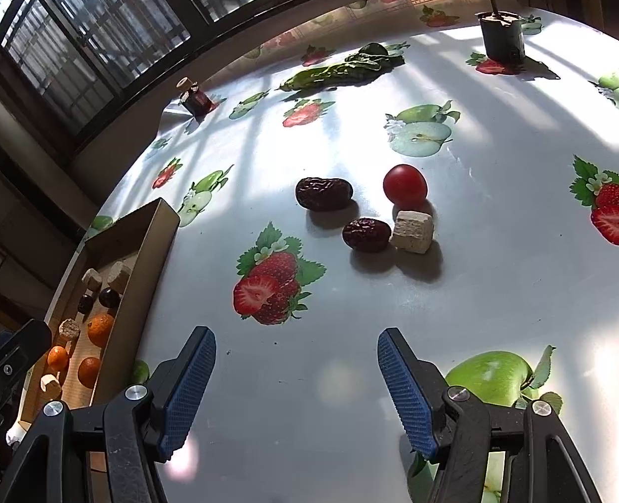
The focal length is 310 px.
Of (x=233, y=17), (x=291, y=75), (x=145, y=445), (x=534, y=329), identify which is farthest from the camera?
(x=233, y=17)

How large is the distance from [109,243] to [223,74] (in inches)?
19.53

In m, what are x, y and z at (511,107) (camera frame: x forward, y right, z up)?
(0.221, 0.194, 0.136)

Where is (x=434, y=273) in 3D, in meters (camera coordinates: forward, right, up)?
(0.170, 0.074, -0.013)

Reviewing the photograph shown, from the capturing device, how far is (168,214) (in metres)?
0.327

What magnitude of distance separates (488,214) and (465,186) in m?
0.032

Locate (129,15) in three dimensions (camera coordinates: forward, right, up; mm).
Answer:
(991, -891, 1202)

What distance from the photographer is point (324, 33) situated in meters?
0.516

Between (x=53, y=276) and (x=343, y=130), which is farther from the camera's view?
(x=53, y=276)

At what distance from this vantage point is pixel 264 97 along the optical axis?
49.4 centimetres

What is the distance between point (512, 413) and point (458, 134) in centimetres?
23.2

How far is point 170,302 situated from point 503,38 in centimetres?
47.7

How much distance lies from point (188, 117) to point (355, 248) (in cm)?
65.2

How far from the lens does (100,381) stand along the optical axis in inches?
7.34

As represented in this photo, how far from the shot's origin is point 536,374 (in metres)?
0.110

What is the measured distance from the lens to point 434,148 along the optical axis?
0.232 metres

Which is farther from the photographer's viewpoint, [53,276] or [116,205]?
[53,276]

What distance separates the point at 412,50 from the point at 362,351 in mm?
450

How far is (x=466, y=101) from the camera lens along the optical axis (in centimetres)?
25.3

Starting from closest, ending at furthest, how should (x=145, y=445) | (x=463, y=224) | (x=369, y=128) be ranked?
(x=145, y=445) < (x=463, y=224) < (x=369, y=128)

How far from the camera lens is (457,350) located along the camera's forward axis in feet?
0.453

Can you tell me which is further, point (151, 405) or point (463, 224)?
point (463, 224)

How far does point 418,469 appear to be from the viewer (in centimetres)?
11.0
